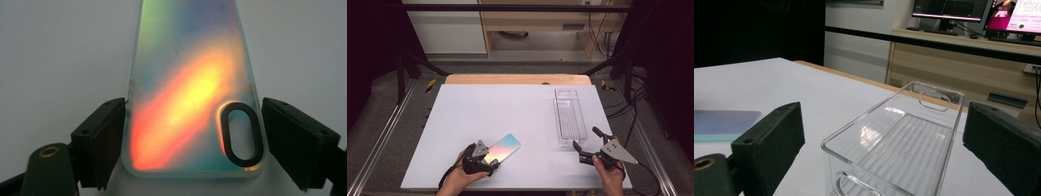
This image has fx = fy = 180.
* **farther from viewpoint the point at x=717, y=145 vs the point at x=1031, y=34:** point at x=1031, y=34
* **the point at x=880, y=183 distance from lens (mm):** 124
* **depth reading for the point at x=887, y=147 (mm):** 267
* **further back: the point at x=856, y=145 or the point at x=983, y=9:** point at x=983, y=9
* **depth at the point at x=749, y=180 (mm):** 61
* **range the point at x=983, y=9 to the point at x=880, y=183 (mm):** 1815
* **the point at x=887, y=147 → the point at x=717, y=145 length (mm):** 237
